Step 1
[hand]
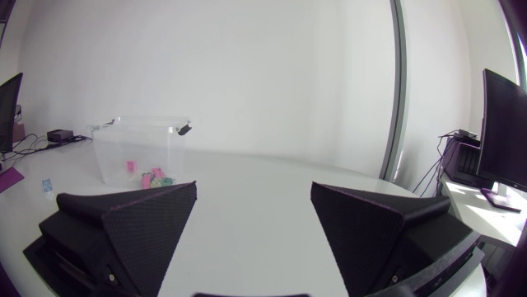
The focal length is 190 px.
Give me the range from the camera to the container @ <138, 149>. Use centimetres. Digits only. 38.2
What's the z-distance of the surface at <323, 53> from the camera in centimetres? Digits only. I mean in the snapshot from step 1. 72.5
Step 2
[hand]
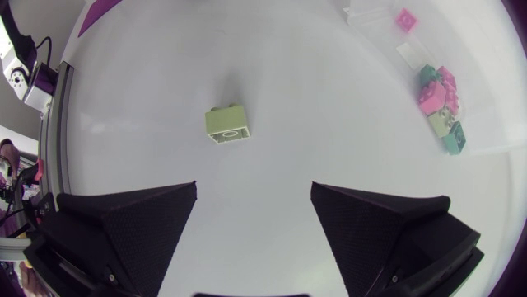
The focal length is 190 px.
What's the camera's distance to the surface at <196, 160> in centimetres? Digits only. 16.9
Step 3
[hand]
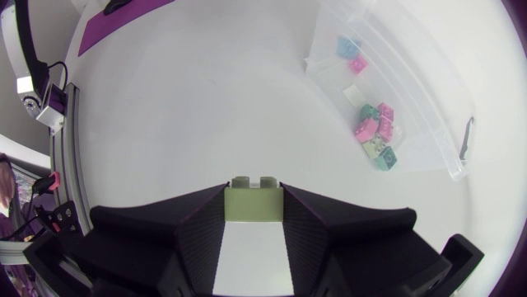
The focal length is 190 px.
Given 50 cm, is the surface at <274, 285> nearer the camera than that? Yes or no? Yes
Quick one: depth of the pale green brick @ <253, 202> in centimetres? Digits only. 9.7
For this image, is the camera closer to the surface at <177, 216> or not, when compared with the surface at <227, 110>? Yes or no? Yes
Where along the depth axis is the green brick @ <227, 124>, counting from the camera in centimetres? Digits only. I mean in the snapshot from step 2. 14.4
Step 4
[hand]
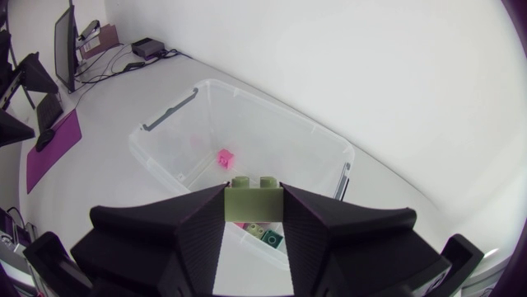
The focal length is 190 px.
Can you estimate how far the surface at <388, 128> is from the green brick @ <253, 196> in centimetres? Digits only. 46.5
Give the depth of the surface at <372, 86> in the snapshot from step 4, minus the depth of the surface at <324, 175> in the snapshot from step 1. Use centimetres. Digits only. -24.8
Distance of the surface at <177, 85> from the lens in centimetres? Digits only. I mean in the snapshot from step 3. 30.0
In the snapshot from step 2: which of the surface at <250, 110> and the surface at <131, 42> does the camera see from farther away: surface at <131, 42>
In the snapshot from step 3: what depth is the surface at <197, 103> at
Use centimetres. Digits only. 29.2
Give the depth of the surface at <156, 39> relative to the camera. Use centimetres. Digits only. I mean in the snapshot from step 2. 21.5
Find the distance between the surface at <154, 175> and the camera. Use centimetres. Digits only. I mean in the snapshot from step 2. 16.8
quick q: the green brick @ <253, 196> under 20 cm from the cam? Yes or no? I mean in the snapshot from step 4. Yes
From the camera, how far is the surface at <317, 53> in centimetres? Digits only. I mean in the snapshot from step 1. 72.5
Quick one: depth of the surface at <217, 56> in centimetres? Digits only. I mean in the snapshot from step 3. 32.3
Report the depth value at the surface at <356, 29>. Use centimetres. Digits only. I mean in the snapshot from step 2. 19.4
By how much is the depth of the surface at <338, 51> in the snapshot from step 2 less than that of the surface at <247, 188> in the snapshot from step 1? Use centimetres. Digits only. 32.3
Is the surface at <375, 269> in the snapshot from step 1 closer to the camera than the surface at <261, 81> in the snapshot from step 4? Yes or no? Yes
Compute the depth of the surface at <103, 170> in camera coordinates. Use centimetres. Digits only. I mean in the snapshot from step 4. 35.8
